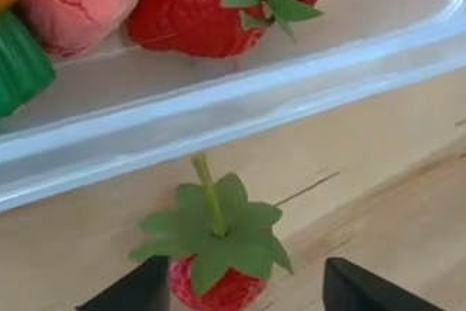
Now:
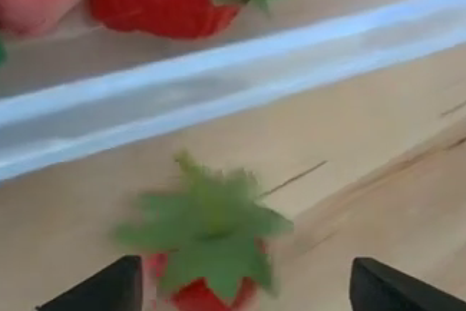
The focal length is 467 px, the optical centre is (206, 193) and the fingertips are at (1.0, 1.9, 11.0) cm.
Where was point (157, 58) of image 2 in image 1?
[188, 75]
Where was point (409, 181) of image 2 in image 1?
[425, 187]
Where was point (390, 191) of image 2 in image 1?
[406, 197]
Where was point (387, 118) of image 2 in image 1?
[403, 128]
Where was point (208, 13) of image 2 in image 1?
[236, 35]
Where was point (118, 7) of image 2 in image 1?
[155, 31]
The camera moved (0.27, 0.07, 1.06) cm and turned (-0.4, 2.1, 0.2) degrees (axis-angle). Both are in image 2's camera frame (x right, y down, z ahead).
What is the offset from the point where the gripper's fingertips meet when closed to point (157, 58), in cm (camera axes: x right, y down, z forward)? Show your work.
Same point in image 1: (188, 75)
Lens distortion: small, but the point shifts too little to triangulate reliably
Estimated depth: about 12.1 cm
Right of the camera = (x - centre x) * depth / focal length = (157 - 206) * 12.1 / 467 = -1.3 cm
Down from the camera = (y - centre y) * depth / focal length = (58 - 193) * 12.1 / 467 = -3.5 cm
Offset = (right, down, depth) - fingertips = (-1.3, -3.5, 12.1) - (1.0, 1.9, 11.0) = (-2.3, -5.4, 1.1) cm
Between the fingers? no
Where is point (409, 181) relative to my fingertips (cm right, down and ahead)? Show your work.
Same point in image 1: (425, 187)
Lens distortion: small
With the camera's turn undone = (425, 187) rotated by (0.4, -2.1, -0.2) degrees = (404, 183)
Parallax in x = 404 - 409 = -5 px, too small to triangulate
Estimated depth: about 16.7 cm
Right of the camera = (x - centre x) * depth / focal length = (409 - 206) * 16.7 / 467 = 7.3 cm
Down from the camera = (y - centre y) * depth / focal length = (181 - 193) * 16.7 / 467 = -0.4 cm
Offset = (right, down, depth) - fingertips = (7.3, -0.4, 16.7) - (1.0, 1.9, 11.0) = (6.3, -2.3, 5.7) cm
Between the fingers? no
